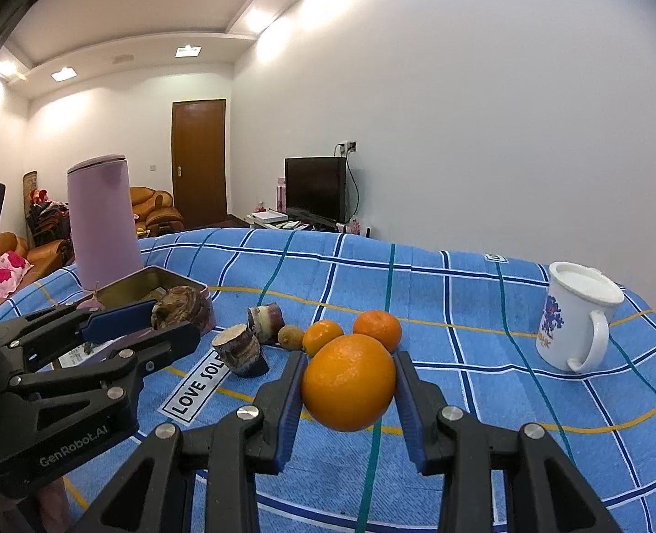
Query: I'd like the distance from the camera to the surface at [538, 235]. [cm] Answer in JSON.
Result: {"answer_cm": 94.0}
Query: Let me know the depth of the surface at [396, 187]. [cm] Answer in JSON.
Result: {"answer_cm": 155.3}
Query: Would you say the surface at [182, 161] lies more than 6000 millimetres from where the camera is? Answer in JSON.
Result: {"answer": false}
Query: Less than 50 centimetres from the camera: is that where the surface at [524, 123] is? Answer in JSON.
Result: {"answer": false}
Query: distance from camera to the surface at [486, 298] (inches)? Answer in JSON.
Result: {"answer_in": 12.4}
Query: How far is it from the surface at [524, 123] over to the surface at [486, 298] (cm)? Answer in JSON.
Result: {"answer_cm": 107.1}
